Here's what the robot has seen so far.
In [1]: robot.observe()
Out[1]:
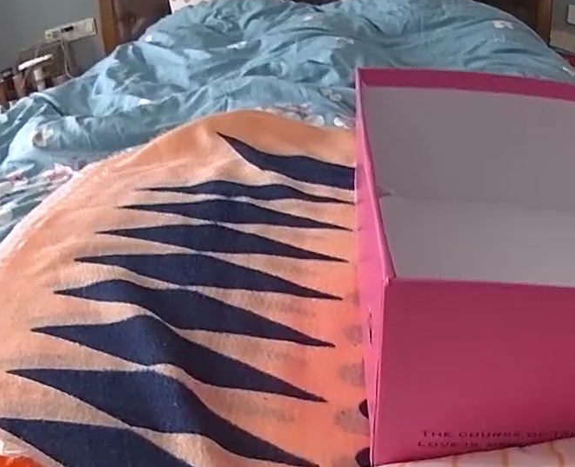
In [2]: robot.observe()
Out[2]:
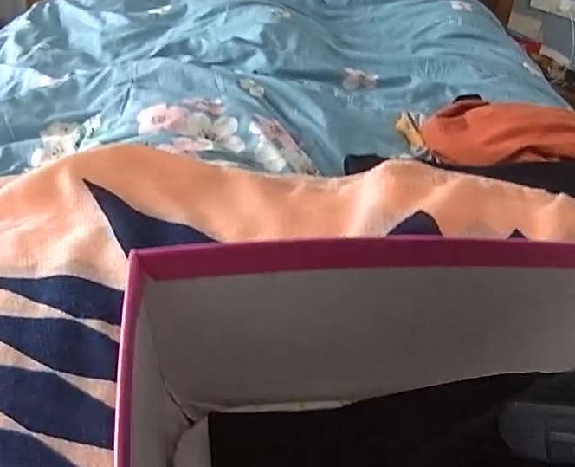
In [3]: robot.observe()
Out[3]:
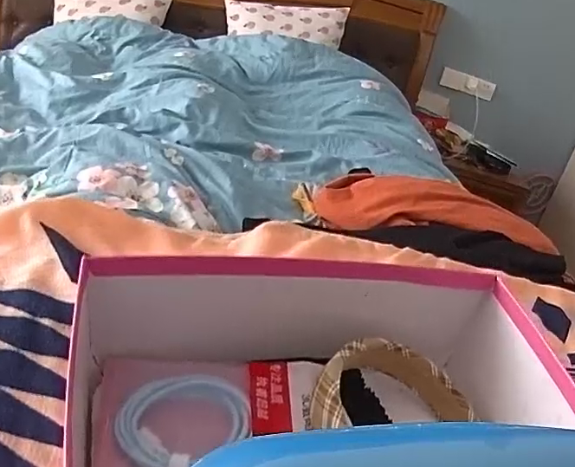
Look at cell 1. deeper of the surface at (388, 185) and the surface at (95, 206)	The surface at (95, 206)
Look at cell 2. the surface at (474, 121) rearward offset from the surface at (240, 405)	530 mm
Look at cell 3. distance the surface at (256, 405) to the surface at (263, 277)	81 mm
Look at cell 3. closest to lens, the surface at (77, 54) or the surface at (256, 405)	The surface at (256, 405)
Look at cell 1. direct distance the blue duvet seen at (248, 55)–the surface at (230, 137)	952 mm
